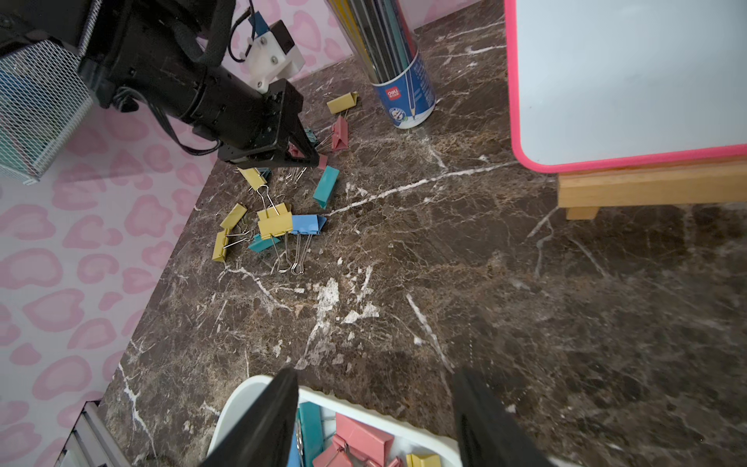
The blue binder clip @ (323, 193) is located 31.2 cm from the end effector's fingertips.
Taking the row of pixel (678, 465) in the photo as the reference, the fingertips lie above it.
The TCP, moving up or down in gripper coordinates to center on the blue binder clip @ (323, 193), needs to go 3.2 cm down.
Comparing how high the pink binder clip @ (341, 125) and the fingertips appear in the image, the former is higher.
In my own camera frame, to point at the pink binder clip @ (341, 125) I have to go up.
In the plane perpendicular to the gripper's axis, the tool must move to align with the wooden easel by 13.6 cm right and 3.8 cm up.
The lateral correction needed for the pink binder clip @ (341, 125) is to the left.
